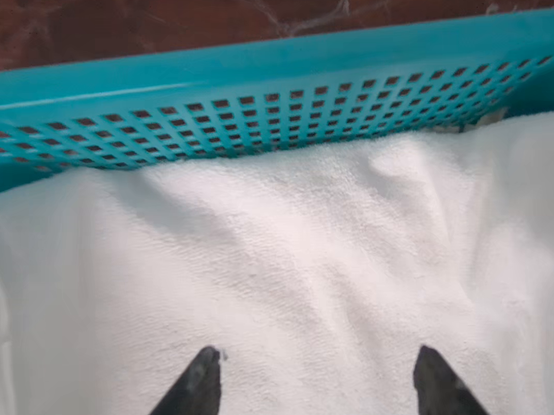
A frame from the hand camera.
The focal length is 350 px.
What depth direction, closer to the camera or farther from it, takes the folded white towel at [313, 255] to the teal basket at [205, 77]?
closer
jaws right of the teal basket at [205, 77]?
yes
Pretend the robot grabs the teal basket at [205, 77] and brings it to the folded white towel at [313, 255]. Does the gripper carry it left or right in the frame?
right
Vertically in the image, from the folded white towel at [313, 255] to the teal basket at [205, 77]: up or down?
up
